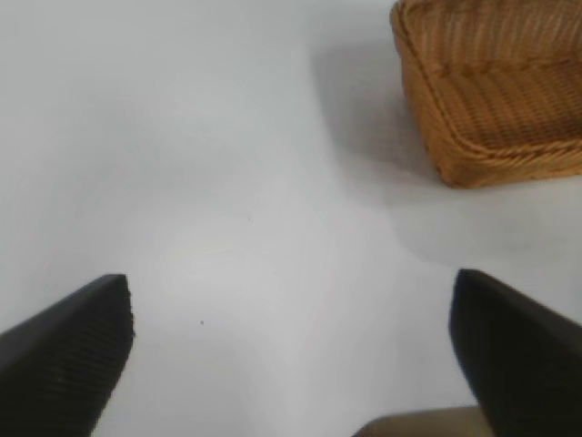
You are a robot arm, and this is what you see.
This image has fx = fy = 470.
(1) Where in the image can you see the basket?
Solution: (496, 91)
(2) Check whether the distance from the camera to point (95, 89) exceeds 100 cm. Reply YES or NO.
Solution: NO
